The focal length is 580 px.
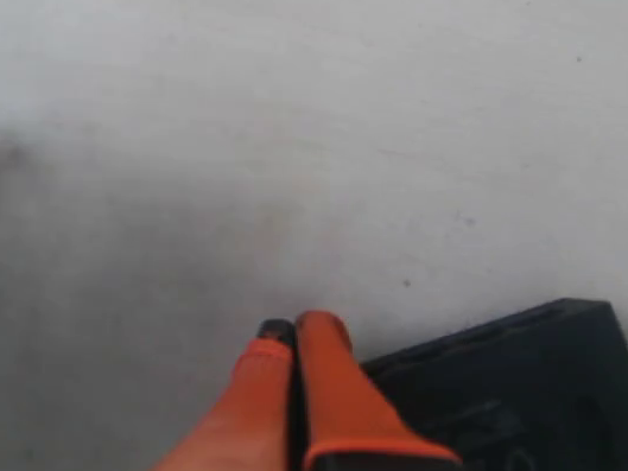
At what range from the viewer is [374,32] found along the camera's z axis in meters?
0.17

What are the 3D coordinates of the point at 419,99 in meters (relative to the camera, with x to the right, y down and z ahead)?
(0.030, -0.039, 0.167)

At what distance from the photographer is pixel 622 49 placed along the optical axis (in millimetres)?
169

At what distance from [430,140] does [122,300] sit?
0.10 metres

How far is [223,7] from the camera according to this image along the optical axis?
0.17 meters

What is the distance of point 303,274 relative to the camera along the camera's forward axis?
163 millimetres

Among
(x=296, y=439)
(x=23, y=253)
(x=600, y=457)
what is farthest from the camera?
(x=23, y=253)

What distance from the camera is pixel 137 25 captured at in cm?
16.8

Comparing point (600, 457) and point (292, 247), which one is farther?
point (292, 247)

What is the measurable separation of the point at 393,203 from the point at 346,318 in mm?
35

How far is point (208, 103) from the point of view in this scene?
0.17 metres

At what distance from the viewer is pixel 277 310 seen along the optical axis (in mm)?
162

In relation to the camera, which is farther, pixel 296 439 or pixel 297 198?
pixel 297 198

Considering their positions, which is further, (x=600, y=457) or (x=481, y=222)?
(x=481, y=222)

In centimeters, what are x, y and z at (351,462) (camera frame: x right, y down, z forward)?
(0.4, 2.6, 7.0)

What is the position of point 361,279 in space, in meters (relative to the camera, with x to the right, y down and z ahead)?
(0.013, 0.012, 0.163)

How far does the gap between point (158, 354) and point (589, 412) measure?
10.6 centimetres

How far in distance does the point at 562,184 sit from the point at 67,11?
150mm

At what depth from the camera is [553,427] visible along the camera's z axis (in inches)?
5.27

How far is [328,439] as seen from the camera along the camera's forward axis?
0.08 meters

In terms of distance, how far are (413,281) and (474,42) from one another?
71mm

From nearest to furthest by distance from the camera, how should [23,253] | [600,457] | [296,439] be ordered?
[296,439] → [600,457] → [23,253]
